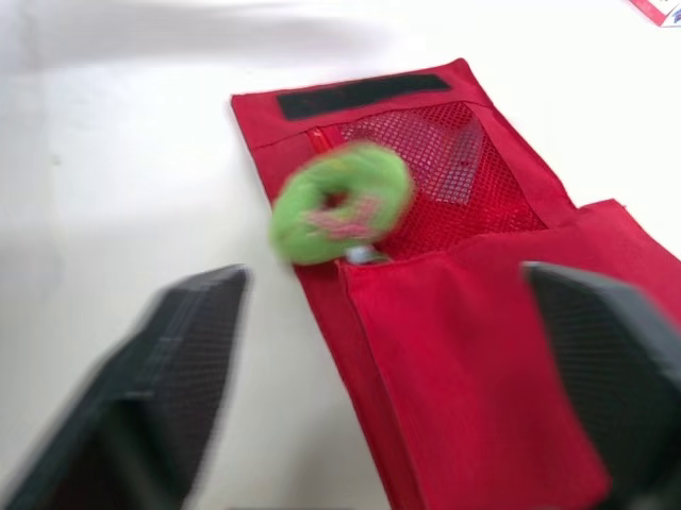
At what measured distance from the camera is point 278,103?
0.828 feet

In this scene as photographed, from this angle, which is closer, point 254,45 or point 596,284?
point 596,284

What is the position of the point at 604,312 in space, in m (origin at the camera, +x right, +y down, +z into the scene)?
(0.046, 0.010, 0.071)

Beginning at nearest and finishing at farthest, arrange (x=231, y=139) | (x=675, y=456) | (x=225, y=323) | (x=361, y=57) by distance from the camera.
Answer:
(x=675, y=456) → (x=225, y=323) → (x=231, y=139) → (x=361, y=57)

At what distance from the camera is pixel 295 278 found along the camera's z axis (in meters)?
0.191

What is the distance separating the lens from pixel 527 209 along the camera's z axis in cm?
23.2

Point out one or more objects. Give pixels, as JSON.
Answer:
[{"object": "mesh pocket", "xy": [447, 159]}]

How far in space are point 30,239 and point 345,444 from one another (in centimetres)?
16.6

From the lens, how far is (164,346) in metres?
0.063

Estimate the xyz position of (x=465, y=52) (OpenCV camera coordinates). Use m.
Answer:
(0.097, -0.163, 0.323)

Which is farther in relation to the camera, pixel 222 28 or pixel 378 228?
pixel 222 28

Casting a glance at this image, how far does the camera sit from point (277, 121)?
0.244m

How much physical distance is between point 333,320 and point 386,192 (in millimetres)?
61

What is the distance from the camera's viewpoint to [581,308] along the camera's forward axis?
0.258ft

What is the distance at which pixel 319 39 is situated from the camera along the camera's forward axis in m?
0.298

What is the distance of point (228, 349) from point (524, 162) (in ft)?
0.772

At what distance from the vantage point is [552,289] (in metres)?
0.090

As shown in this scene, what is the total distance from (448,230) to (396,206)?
4.3cm
